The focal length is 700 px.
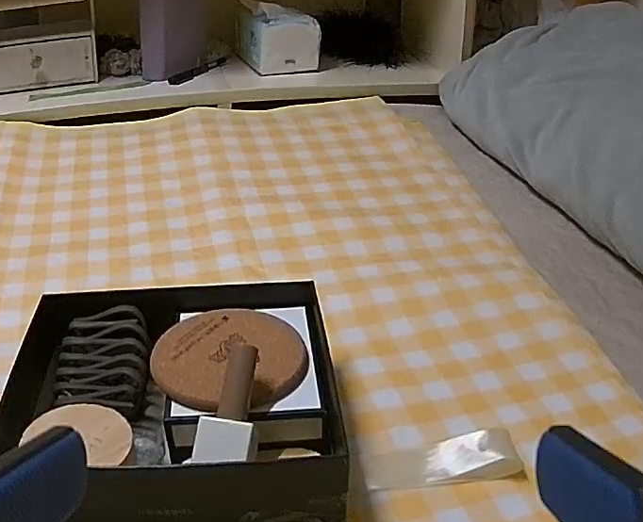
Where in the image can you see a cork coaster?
(222, 350)

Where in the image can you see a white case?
(302, 401)

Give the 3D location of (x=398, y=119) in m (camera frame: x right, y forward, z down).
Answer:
(0.097, 0.874, -0.179)

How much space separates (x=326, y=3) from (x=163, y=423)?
88.2cm

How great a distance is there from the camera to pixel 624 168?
0.642 m

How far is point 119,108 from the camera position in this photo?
0.876m

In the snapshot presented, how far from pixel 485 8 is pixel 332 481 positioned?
36.35 inches

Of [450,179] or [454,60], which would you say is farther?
[454,60]

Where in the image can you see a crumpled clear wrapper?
(442, 458)

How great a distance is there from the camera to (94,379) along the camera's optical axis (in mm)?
430

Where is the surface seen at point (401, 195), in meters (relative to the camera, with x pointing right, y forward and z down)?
(0.084, 0.737, -0.069)

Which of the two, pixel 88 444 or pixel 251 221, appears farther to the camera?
pixel 251 221

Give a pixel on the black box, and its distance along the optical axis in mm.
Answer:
(170, 514), 350 mm

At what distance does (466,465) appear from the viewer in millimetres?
416

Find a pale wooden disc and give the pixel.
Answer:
(85, 434)

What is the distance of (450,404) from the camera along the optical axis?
0.479 metres

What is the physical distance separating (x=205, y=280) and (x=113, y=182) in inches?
8.38

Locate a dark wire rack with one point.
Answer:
(99, 354)

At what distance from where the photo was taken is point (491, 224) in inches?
27.40

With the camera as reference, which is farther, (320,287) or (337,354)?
(320,287)

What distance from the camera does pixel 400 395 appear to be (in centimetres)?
48.8

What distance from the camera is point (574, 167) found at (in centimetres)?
69.1

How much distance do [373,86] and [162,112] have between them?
0.291 metres
